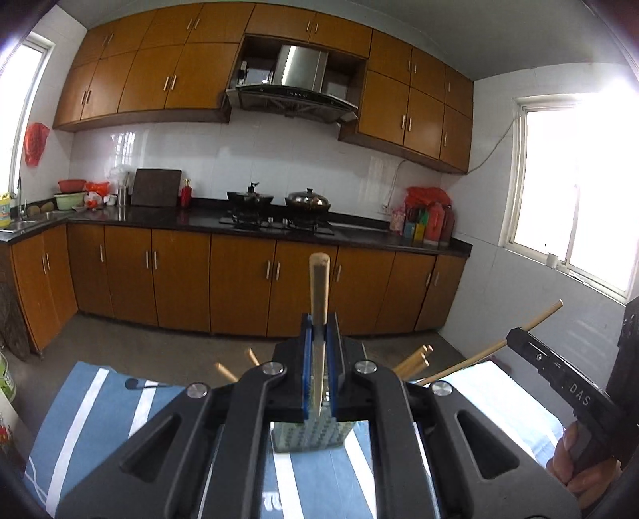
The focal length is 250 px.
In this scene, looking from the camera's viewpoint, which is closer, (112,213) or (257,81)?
(112,213)

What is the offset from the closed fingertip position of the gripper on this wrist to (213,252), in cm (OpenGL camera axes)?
(-59.3, 7.8, -117.1)

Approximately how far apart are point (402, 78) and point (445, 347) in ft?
7.21

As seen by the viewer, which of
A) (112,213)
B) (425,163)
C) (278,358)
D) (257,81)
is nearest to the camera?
(278,358)

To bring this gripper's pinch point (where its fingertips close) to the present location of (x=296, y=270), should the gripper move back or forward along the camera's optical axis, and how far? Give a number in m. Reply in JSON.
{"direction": "forward", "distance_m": 1.329}

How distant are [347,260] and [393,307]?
55.1 centimetres

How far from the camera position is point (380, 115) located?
4.814ft

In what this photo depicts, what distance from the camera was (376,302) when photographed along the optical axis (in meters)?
1.68

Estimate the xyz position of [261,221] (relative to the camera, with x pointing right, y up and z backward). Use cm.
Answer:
(-36.0, 24.4, -150.2)

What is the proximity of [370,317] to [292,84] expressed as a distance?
5.643ft

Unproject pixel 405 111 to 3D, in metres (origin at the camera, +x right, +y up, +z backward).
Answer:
(0.646, 1.101, -1.495)

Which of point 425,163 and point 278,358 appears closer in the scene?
point 278,358

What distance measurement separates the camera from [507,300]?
4.471 feet

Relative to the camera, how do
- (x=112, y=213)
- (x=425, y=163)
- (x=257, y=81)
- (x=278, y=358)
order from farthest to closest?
(x=425, y=163) > (x=257, y=81) > (x=112, y=213) > (x=278, y=358)

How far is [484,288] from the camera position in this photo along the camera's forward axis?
1587 millimetres

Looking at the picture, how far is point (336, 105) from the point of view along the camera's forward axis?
1325 mm

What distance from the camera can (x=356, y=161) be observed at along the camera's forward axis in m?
1.90

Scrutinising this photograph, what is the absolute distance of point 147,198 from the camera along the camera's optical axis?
1492 mm

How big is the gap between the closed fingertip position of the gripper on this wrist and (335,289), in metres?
1.44

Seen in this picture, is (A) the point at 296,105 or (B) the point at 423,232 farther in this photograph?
(B) the point at 423,232

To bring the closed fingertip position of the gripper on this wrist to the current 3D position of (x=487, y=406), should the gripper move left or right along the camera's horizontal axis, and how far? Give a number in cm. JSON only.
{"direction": "right", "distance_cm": 44.5}

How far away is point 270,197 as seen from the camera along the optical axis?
1513 millimetres

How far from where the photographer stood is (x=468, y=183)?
70.26 inches

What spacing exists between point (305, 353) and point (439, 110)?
2159 millimetres

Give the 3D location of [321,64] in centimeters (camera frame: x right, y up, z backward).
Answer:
(1.8, 137.2, -131.0)

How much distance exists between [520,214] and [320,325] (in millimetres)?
2063

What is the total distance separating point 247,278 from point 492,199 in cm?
188.4
